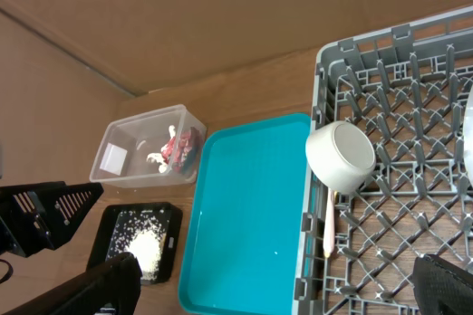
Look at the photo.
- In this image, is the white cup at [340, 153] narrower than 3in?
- No
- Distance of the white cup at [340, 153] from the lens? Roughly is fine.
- The depth is 43cm.
